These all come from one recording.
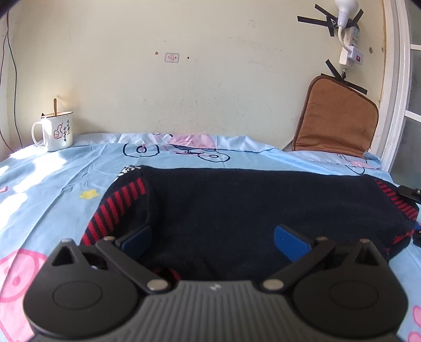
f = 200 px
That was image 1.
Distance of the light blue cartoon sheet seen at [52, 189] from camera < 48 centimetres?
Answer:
Yep.
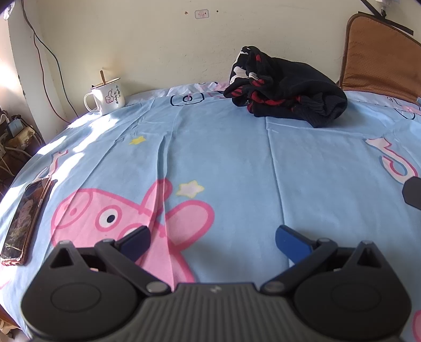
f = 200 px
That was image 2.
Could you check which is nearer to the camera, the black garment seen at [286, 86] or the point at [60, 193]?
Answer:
The point at [60, 193].
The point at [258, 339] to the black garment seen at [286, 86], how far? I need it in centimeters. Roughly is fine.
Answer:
32 centimetres.
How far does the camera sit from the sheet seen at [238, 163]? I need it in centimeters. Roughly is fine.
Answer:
22 centimetres.
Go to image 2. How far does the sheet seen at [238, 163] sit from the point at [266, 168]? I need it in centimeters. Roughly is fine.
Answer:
3 centimetres.
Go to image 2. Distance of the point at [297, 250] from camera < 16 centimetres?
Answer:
Yep.
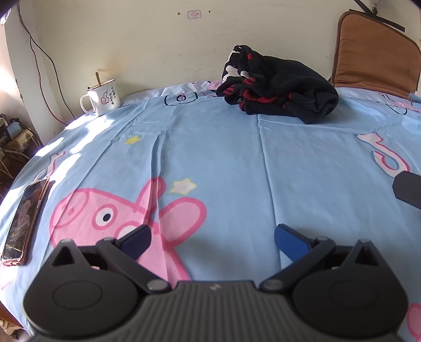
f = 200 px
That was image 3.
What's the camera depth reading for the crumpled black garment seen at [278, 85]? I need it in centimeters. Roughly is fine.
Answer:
28 centimetres.
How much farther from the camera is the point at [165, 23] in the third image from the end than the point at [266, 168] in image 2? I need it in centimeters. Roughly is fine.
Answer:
12 centimetres.
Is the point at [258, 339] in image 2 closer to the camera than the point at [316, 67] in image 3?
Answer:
Yep.
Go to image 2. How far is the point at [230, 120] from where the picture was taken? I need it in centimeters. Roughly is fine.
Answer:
31 centimetres.
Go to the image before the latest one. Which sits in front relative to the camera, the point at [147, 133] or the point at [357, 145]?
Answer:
The point at [357, 145].
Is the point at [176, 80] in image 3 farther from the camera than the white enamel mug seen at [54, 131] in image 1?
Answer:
Yep.
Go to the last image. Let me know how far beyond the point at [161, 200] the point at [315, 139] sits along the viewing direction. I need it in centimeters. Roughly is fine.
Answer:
5 centimetres.
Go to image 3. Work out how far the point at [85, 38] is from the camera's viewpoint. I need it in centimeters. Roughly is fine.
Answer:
37 centimetres.
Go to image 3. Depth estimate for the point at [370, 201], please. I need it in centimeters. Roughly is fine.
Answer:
15 centimetres.
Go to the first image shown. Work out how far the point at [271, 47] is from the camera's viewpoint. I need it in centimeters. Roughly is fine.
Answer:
40 centimetres.
